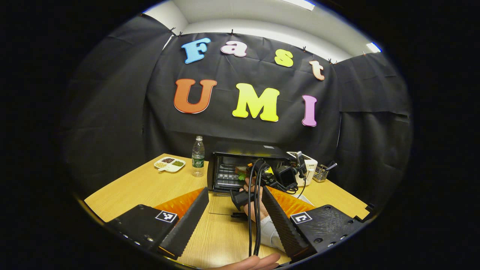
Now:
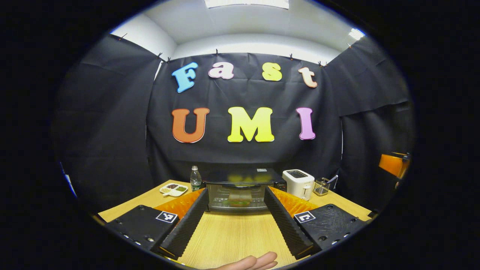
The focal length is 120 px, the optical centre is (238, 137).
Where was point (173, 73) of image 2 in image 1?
[183, 46]
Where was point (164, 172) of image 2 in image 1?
[158, 144]
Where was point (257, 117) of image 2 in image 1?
[264, 96]
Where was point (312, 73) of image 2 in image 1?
[321, 67]
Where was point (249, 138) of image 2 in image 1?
[254, 115]
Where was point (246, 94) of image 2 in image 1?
[256, 73]
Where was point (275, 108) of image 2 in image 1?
[283, 91]
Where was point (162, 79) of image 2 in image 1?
[170, 51]
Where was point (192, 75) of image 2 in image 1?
[203, 49]
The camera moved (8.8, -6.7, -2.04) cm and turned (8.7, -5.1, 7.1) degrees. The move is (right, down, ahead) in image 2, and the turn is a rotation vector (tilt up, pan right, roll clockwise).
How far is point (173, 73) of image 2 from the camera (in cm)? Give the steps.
In image 1: (183, 46)
Lens distortion: too large to triangulate
Estimated depth ≈ 83.0 cm
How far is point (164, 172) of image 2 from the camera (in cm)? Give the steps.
In image 1: (158, 144)
Lens distortion: too large to triangulate
Estimated depth ≈ 77.3 cm
